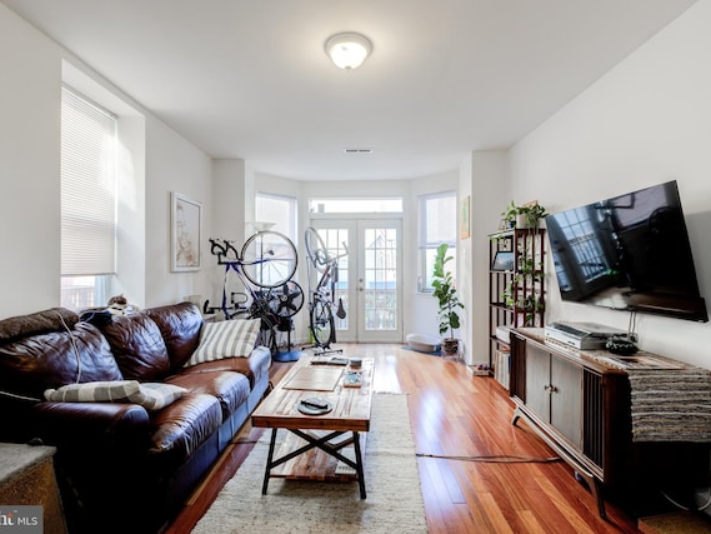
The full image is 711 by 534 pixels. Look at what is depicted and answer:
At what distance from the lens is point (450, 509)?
1.90 m

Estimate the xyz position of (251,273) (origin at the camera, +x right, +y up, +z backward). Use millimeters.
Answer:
(-1423, -87, -4799)

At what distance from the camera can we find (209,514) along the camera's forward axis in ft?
5.97

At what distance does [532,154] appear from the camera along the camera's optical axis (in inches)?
144

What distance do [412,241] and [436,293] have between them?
111cm

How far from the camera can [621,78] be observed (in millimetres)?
2377

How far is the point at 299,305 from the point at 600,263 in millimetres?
3893

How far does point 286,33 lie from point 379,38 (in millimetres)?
557

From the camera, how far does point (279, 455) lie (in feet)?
7.40

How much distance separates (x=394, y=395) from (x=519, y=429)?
116 centimetres

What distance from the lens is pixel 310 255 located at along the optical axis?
5.41m

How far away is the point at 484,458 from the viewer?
239 centimetres

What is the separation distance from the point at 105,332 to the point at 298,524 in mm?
1771

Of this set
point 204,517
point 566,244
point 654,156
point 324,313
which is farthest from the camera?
point 324,313

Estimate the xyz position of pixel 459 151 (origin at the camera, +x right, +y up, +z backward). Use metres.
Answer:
(1.29, 1.43, -4.36)

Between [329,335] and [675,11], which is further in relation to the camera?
[329,335]

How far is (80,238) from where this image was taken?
2737 millimetres

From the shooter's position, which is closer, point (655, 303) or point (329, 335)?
point (655, 303)

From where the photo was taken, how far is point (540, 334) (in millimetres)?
2715

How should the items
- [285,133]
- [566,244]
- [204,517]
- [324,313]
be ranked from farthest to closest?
[324,313] → [285,133] → [566,244] → [204,517]

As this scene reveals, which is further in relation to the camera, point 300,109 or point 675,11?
point 300,109

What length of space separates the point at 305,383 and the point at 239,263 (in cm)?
227

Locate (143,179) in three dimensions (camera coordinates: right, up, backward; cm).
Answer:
(-192, 79, -316)
